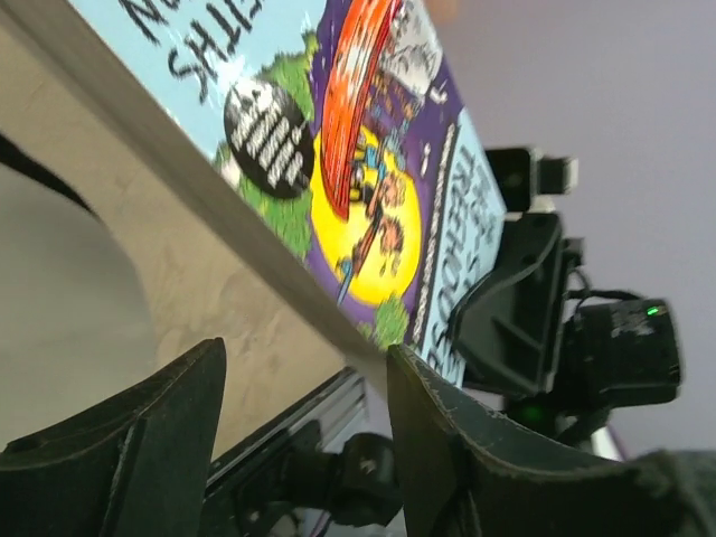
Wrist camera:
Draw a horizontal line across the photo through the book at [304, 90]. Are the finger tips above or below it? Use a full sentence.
The finger tips appear below the book at [304, 90] in the photo.
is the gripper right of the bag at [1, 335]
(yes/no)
yes
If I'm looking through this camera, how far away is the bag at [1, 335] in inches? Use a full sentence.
The range from the camera to the bag at [1, 335] is 7.5 inches.
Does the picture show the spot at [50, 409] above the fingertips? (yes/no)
No.
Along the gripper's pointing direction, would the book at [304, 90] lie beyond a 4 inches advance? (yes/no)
no
